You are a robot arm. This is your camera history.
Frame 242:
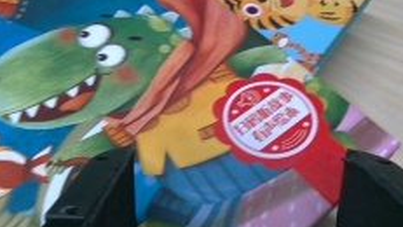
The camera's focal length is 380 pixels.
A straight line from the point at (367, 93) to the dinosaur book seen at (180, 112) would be ten centimetres long.
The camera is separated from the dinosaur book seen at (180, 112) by twelve centimetres.
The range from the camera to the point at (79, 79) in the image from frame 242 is fourteen centimetres.
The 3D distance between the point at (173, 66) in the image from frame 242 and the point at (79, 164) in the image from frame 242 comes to five centimetres.
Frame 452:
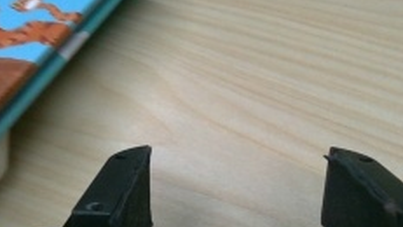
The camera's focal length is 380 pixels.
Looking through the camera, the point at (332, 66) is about sixteen centimetres away.
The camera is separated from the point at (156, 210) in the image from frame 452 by twelve centimetres.
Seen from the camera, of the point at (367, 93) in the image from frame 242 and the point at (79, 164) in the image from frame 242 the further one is the point at (367, 93) in the image from frame 242.
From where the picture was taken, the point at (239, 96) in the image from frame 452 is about fifteen centimetres away.
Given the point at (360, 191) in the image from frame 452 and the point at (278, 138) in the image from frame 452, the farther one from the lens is the point at (278, 138) in the image from frame 452.
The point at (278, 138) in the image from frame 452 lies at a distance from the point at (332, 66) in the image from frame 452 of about four centimetres.
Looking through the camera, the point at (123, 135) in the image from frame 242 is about twelve centimetres away.
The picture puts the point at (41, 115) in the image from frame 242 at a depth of twelve centimetres.
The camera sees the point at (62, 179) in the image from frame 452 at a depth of twelve centimetres.
